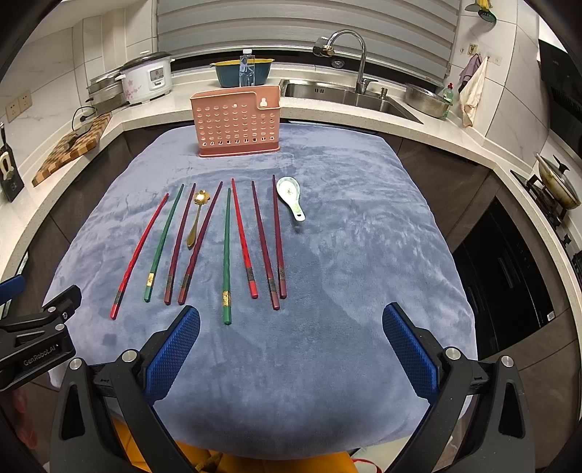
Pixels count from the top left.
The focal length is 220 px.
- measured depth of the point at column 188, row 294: 25.0 centimeters.
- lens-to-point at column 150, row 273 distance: 25.8 centimeters.
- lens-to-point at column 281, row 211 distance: 34.8 centimeters.
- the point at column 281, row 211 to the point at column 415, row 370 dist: 30.2 centimeters.
